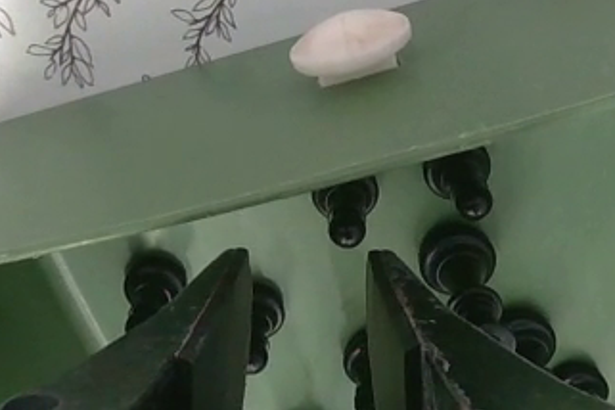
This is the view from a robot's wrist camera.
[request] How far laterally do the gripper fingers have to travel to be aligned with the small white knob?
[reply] 0.009 m to the right.
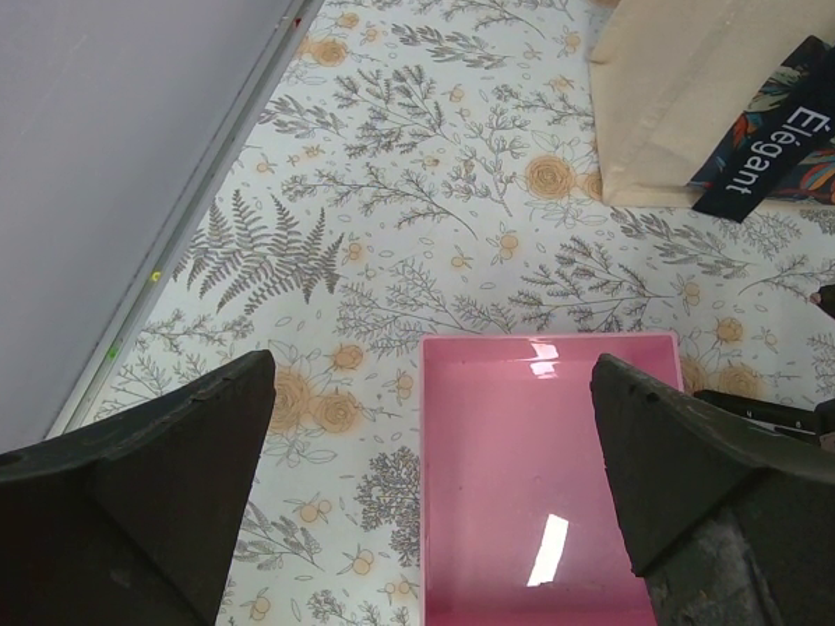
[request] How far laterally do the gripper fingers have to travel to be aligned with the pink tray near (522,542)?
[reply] 0.057 m to the right.
